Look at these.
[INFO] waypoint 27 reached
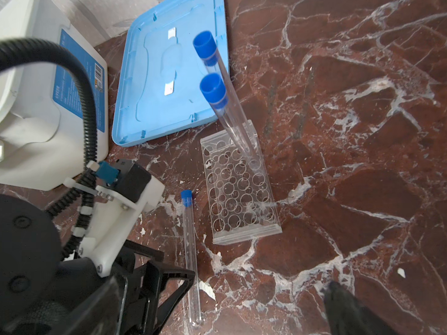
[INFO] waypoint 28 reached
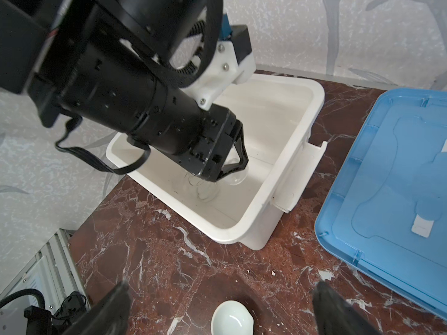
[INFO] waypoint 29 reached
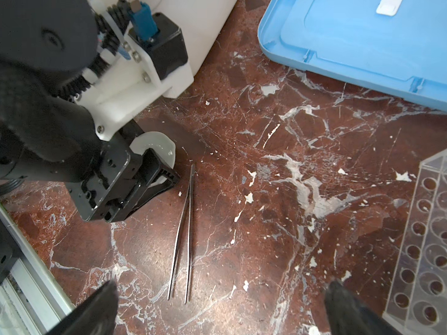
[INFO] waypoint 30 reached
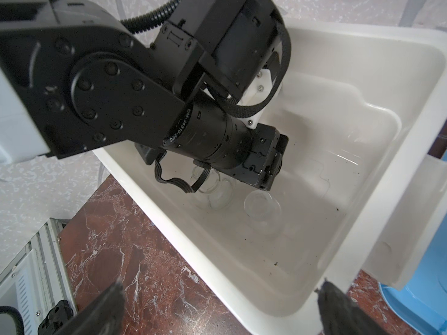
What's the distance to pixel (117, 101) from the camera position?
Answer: Pixel (117, 101) sits 10.7 cm from the camera.
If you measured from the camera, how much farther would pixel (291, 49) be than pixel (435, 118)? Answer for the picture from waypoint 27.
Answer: Behind pixel (435, 118), at a greater camera distance, sits pixel (291, 49), by 10.0 cm.
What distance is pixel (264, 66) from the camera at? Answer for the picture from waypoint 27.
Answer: Measured from the camera, pixel (264, 66) is 33.3 cm away.
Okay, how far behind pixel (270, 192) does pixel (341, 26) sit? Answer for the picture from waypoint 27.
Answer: Relative to the camera, pixel (341, 26) is deeper than pixel (270, 192) by 4.4 cm.
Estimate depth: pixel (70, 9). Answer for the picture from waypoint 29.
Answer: Pixel (70, 9) lies at roughly 7.8 cm from the camera.
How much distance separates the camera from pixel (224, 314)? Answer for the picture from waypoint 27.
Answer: The distance between the lens and pixel (224, 314) is 23.7 cm.
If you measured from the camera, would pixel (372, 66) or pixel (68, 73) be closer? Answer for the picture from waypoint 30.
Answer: Of pixel (372, 66) and pixel (68, 73), the lower depth value goes to pixel (68, 73).
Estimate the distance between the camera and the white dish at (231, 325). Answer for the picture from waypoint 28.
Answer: As far as I can tell, the white dish at (231, 325) is 31.1 cm from the camera.
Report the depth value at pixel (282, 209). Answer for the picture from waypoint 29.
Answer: In camera coordinates, pixel (282, 209) has a depth of 21.3 cm.
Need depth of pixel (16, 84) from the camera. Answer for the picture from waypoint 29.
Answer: Seen from the camera, pixel (16, 84) lies at a depth of 6.4 cm.
